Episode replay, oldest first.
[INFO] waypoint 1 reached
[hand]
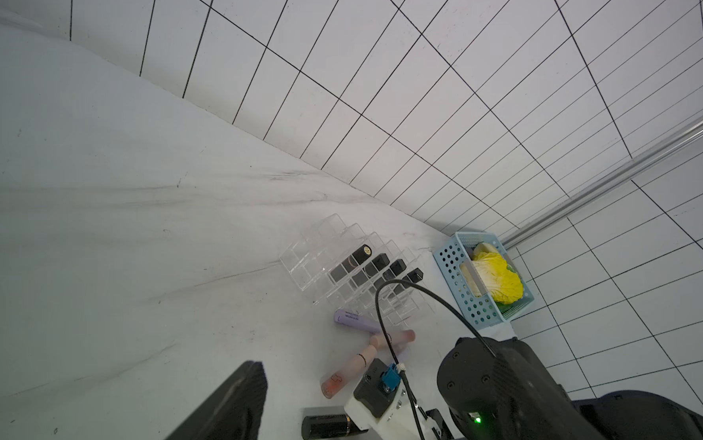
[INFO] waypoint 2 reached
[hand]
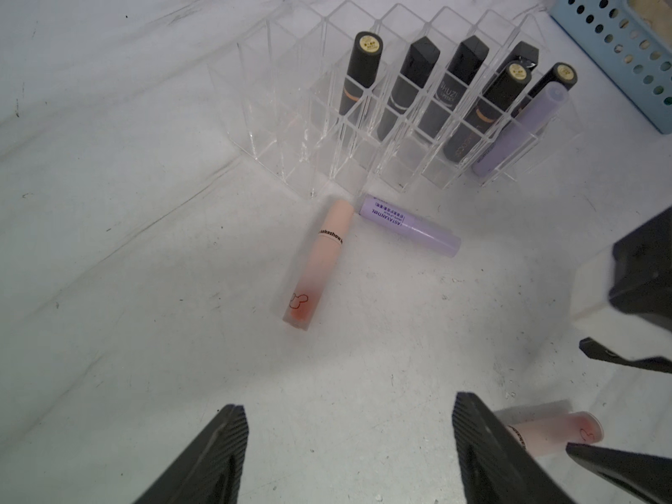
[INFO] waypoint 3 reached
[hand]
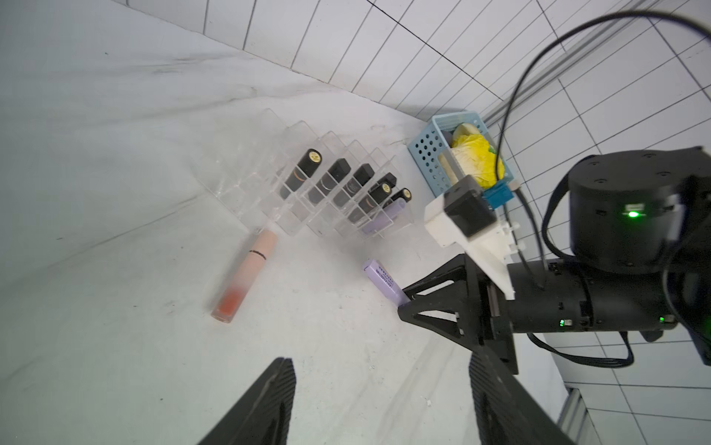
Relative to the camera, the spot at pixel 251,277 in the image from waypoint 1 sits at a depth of 13.3 inches.
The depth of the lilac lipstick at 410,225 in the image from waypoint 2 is 8.4 inches.
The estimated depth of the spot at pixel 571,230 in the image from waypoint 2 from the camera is 9.9 inches.
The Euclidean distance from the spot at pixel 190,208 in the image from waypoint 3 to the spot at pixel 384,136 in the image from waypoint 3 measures 14.7 inches.
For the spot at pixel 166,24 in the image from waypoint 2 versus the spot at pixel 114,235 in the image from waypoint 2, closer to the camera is the spot at pixel 114,235 in the image from waypoint 2.
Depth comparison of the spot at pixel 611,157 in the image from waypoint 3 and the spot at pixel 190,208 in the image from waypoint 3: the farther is the spot at pixel 190,208 in the image from waypoint 3.
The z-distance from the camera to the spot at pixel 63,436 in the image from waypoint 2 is 6.1 inches.
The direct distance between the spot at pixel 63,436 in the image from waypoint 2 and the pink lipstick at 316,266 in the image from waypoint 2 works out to 6.6 inches.
